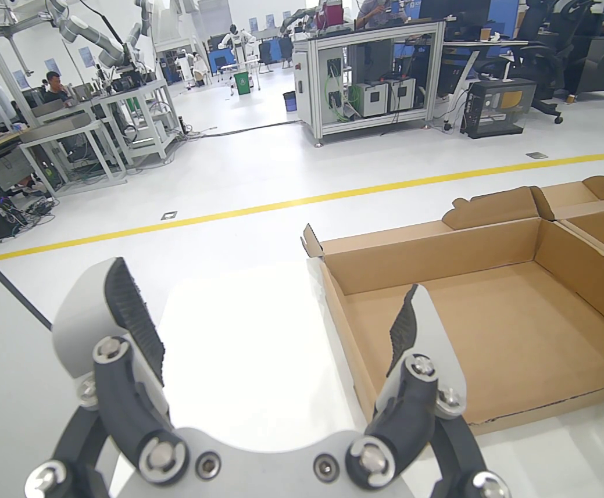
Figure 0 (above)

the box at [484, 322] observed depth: 1.1 feet.
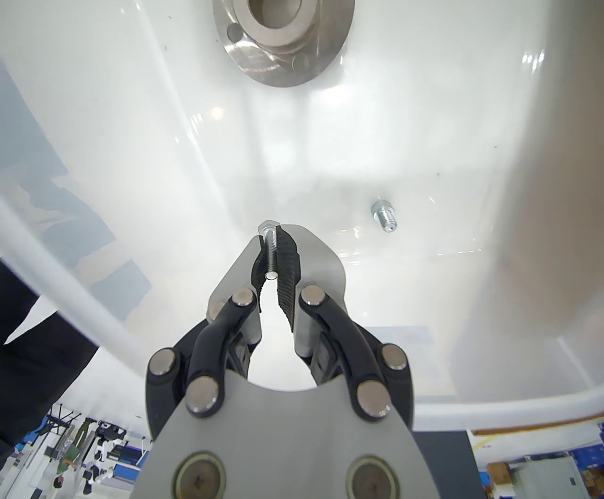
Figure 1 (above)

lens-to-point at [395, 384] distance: 0.2 feet.
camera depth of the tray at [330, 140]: 0.4 feet.
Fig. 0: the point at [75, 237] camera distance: 6.9 feet.
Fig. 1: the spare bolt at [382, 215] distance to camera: 0.4 feet.
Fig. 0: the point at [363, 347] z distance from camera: 1.1 feet.
